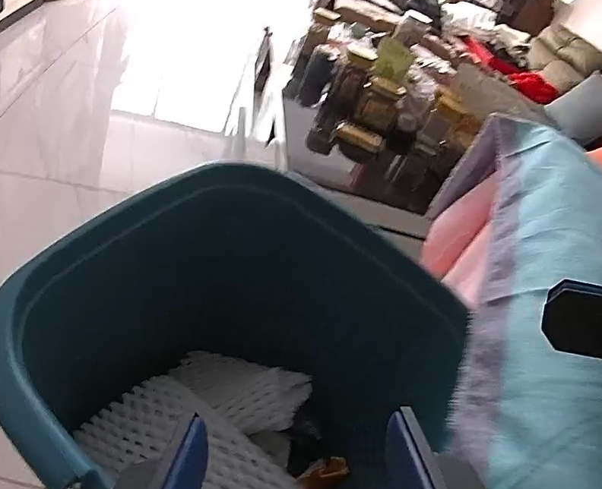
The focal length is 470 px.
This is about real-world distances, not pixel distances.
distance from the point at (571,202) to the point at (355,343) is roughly 169 mm
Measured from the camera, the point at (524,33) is 2714 mm away.
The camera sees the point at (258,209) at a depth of 245 mm.
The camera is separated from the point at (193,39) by 2170 mm.
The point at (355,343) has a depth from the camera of 264 mm.
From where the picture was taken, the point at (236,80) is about 1957 mm away.
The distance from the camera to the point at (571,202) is 267 mm.
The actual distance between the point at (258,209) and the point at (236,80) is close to 1872 mm.
